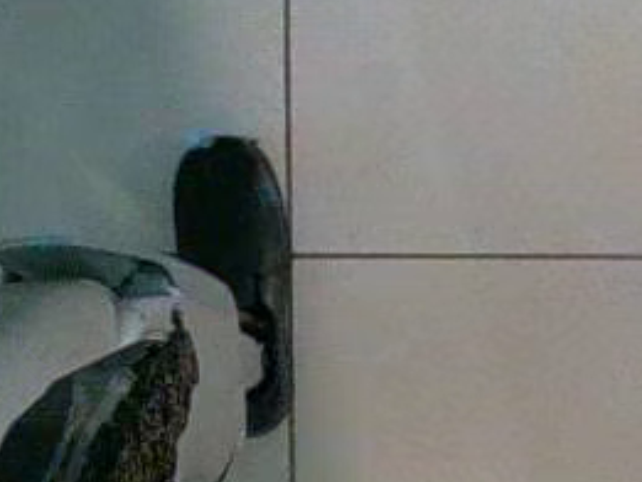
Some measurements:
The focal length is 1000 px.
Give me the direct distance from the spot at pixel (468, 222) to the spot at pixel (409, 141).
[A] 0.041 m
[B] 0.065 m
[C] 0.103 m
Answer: [B] 0.065 m
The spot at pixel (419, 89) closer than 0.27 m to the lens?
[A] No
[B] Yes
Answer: [A] No
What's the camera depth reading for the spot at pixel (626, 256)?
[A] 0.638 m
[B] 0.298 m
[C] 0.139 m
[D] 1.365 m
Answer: [A] 0.638 m
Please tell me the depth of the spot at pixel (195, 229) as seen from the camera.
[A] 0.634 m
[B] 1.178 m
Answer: [A] 0.634 m
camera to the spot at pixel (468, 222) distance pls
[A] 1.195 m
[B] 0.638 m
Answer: [B] 0.638 m
